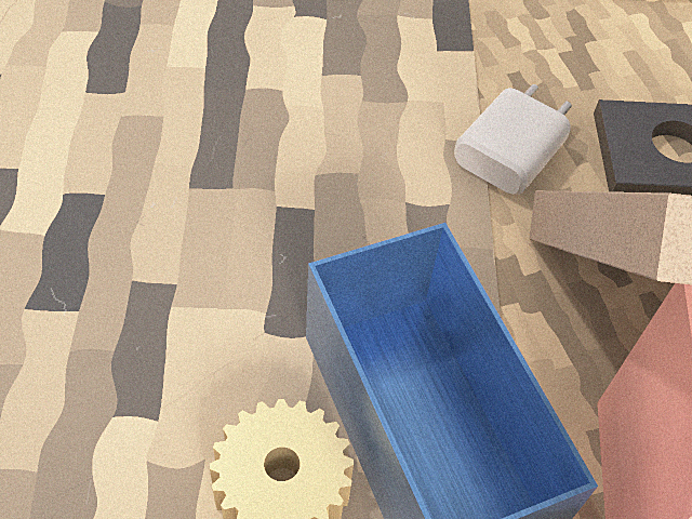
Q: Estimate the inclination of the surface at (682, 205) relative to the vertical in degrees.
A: Around 50 degrees
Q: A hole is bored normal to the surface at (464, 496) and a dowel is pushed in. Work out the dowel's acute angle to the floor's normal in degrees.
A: Around 0 degrees
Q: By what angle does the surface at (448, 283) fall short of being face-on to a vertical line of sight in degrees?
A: Around 90 degrees
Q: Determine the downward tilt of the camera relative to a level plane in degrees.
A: Around 55 degrees
